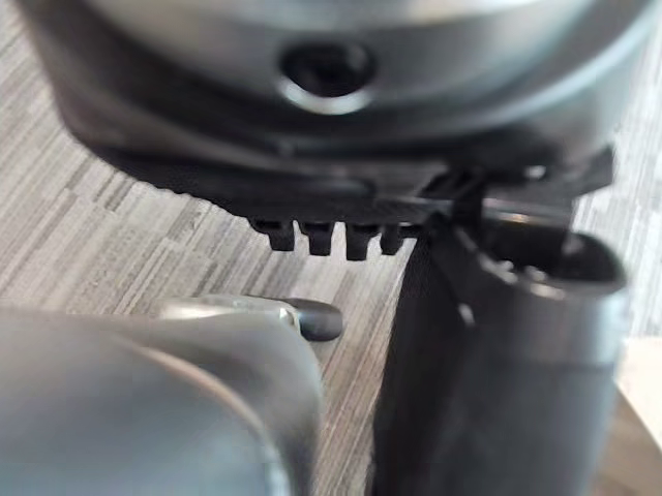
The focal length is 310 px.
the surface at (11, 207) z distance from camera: 548 millimetres
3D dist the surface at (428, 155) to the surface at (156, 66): 42 millimetres
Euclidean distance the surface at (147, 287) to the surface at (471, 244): 624 millimetres
